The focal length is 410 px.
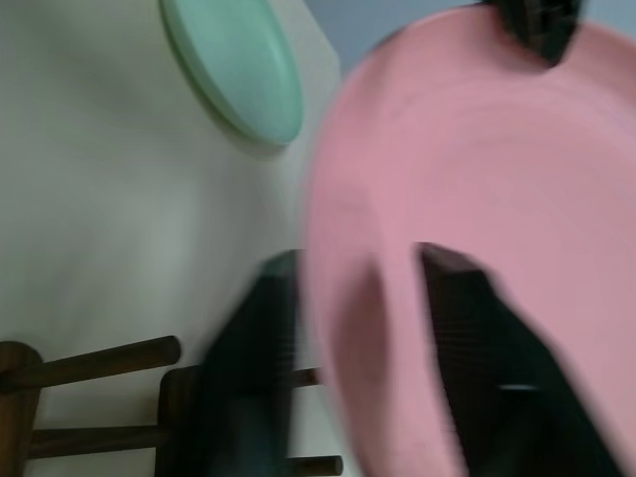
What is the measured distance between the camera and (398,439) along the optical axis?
9.0 centimetres

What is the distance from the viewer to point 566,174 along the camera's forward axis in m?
0.155

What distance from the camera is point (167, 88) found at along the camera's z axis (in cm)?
29.7

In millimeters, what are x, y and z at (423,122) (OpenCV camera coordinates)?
(37, -41, 145)

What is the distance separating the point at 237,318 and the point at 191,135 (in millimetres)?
262

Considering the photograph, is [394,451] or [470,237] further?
[470,237]

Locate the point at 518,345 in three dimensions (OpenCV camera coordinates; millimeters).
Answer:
(33, 18, 68)

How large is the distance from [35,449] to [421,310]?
15.9 centimetres

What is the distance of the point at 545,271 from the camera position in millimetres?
140

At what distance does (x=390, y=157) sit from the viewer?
0.132 metres

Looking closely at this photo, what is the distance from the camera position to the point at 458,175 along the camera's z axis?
14.2 cm

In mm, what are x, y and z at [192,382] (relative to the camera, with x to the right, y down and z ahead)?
(-20, 23, 65)

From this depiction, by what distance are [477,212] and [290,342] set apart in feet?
0.287

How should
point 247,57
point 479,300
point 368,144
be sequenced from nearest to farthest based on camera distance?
point 479,300, point 368,144, point 247,57

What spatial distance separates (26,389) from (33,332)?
0.117 feet

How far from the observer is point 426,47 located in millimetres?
144

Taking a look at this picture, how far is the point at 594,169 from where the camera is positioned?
0.157 metres

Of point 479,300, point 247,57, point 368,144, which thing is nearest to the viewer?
point 479,300

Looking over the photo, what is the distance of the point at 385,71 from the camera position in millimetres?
134

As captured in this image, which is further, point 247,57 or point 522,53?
point 247,57

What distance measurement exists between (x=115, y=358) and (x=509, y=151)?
15.7 centimetres

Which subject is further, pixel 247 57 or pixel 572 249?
pixel 247 57

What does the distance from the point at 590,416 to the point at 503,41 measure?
0.148 metres
